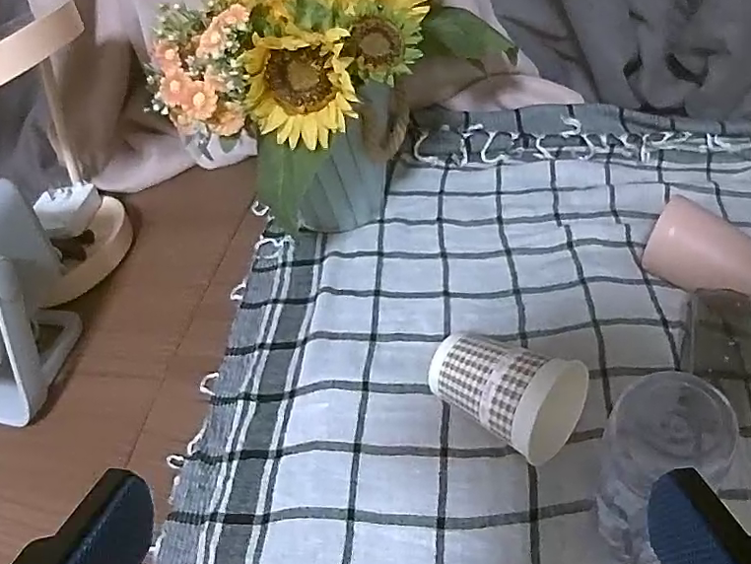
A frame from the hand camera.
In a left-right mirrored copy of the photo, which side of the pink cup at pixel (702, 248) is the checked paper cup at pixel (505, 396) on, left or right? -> right
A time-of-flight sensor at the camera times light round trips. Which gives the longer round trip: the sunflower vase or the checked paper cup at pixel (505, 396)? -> the sunflower vase
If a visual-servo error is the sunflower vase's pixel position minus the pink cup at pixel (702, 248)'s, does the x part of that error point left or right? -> left
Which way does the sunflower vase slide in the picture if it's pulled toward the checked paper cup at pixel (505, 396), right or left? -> right
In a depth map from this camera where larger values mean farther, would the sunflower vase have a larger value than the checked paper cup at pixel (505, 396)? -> yes
